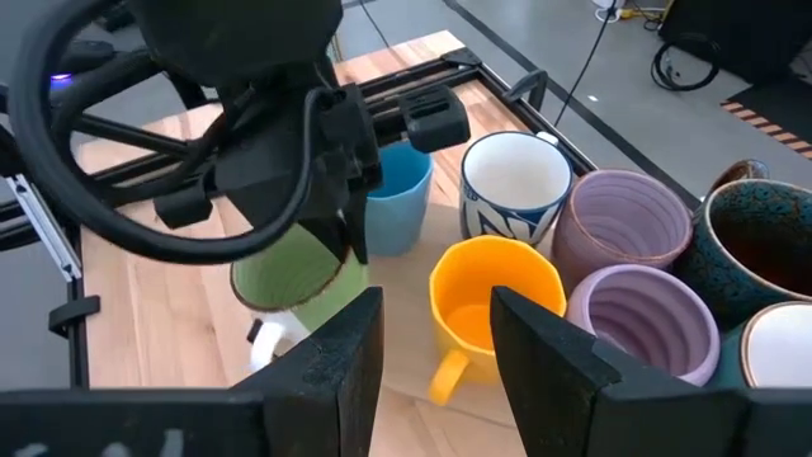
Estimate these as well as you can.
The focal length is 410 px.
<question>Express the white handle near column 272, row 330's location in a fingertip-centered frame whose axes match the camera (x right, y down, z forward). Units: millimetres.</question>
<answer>[-97, 47, 163]</answer>
